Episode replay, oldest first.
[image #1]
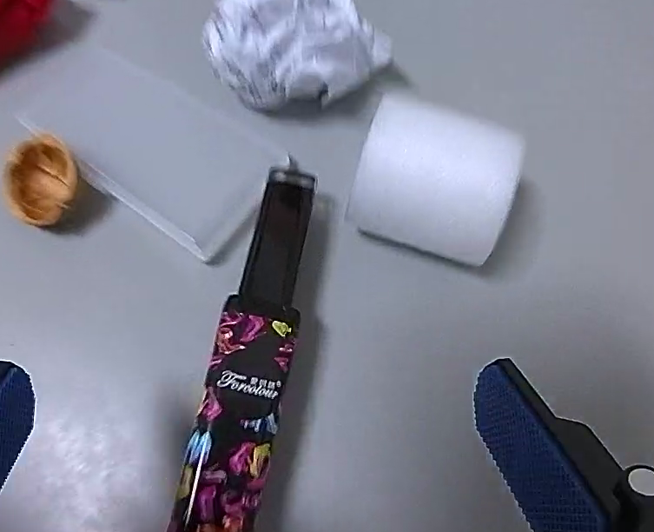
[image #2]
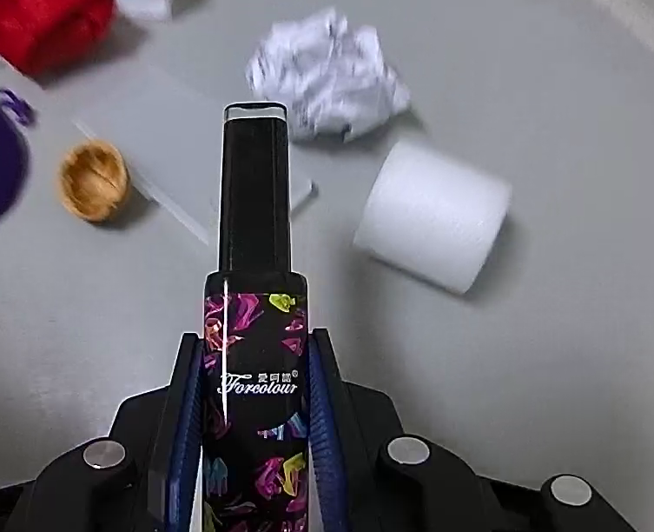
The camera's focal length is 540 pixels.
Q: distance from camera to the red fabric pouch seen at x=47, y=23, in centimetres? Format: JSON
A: {"value_cm": 21.0}
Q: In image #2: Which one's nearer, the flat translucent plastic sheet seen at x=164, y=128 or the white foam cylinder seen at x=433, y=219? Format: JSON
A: {"value": "white foam cylinder"}
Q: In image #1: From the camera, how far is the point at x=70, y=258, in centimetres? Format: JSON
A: {"value_cm": 17.3}
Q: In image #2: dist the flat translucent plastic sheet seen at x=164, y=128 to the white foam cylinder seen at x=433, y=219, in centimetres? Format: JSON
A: {"value_cm": 13.1}
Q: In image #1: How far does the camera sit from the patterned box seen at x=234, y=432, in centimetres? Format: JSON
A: {"value_cm": 13.5}
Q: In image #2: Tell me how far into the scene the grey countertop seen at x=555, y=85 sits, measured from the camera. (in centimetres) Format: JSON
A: {"value_cm": 25.5}
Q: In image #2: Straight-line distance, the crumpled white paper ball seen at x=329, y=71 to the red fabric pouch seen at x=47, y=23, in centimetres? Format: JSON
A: {"value_cm": 14.0}
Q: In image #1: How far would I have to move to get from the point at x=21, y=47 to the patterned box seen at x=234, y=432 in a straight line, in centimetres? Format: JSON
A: {"value_cm": 20.8}
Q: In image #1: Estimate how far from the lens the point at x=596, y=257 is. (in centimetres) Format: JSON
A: {"value_cm": 18.0}
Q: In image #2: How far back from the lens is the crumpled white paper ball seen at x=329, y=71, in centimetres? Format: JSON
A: {"value_cm": 19.6}
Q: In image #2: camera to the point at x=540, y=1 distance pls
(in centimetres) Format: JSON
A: {"value_cm": 28.4}
